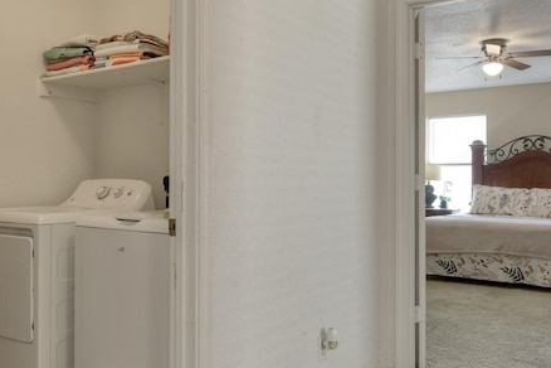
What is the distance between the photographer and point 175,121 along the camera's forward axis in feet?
5.50

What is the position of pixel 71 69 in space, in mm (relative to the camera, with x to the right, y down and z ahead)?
(-1125, -627, 2904)

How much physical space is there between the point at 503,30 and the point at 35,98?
3872 millimetres

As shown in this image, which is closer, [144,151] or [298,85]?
[298,85]

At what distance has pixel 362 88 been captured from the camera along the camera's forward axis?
8.43ft

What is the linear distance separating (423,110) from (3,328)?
234cm

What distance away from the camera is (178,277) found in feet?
5.52

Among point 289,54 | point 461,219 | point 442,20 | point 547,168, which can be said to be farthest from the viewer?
point 547,168

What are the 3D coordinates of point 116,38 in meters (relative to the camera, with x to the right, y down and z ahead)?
(-0.82, -0.75, 2.72)

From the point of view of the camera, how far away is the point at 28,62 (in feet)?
9.81

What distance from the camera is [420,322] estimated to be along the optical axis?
2.81m

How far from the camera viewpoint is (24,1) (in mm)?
2971

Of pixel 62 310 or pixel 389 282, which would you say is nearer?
pixel 62 310

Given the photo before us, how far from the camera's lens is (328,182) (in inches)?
89.9

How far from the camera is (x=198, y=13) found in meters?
1.65

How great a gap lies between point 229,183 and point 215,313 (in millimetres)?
423

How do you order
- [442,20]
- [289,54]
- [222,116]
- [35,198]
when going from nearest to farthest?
[222,116]
[289,54]
[35,198]
[442,20]

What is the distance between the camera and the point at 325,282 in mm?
2250

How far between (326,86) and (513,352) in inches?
81.1

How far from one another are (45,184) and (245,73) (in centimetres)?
178

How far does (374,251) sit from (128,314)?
126cm

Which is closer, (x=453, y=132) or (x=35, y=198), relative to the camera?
(x=35, y=198)

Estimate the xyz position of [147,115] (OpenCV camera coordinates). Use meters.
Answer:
(-0.74, -0.40, 3.04)
